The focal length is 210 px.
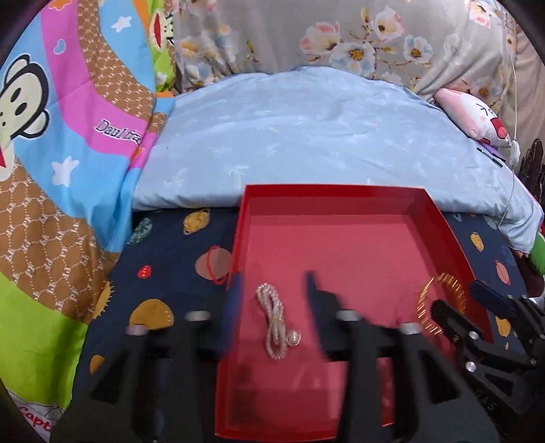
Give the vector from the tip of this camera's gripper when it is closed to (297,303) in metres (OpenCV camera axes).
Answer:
(0.023, 0.043, 0.057)

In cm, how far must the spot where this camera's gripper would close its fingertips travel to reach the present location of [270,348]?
7.8

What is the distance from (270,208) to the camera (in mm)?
257

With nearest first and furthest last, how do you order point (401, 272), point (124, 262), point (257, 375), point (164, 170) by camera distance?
1. point (257, 375)
2. point (401, 272)
3. point (124, 262)
4. point (164, 170)

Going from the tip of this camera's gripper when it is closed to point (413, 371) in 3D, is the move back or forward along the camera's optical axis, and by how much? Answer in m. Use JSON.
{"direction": "back", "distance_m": 0.087}

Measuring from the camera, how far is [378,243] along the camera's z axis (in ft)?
0.76

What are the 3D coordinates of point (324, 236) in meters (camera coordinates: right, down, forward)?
(0.061, 0.018, 0.241)

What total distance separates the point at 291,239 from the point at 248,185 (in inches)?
3.12

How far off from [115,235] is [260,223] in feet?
0.69

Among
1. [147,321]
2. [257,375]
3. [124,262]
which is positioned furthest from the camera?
[124,262]

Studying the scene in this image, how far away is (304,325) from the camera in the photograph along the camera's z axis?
171 mm

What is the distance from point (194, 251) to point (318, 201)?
0.16 m

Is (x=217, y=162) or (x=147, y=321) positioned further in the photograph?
(x=217, y=162)

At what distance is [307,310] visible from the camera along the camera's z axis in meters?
0.18

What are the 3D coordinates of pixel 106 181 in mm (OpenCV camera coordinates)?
(-244, -59, 232)

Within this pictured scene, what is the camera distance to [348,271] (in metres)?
0.21

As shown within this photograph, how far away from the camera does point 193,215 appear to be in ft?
0.89

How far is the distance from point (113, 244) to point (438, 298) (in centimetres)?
42.1

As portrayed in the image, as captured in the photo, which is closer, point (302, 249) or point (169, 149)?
point (302, 249)

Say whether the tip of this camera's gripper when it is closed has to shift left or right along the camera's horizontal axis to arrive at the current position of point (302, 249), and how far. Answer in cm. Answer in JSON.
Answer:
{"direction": "right", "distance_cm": 3.3}

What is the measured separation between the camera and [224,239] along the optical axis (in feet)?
0.80

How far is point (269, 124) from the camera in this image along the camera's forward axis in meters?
0.39

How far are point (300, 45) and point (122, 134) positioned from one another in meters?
0.81

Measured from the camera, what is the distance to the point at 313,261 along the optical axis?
220mm

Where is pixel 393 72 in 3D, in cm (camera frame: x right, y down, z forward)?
(57.6, -71.2, 68.4)

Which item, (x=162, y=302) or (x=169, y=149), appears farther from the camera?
(x=169, y=149)

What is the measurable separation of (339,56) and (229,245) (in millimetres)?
954
